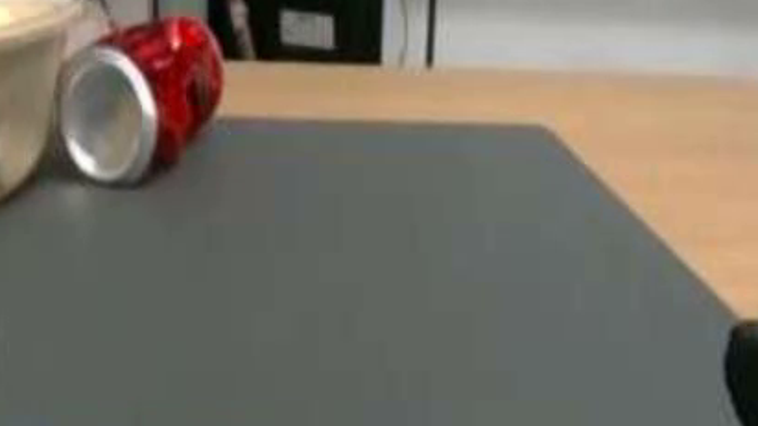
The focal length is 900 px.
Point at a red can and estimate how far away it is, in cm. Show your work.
Position in the image: (142, 91)
Endpoints: (109, 34), (174, 162)
Size in the image = √((174 − 109)² + (162 − 34)²) = 144 px
Physical size ≈ 7.7 cm
Distance = focal length × physical size ÷ size in the image = 900 × 7.7 ÷ 144 = 48.1 cm
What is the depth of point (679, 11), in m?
2.848
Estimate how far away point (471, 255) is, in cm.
37.6
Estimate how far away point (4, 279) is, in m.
0.352
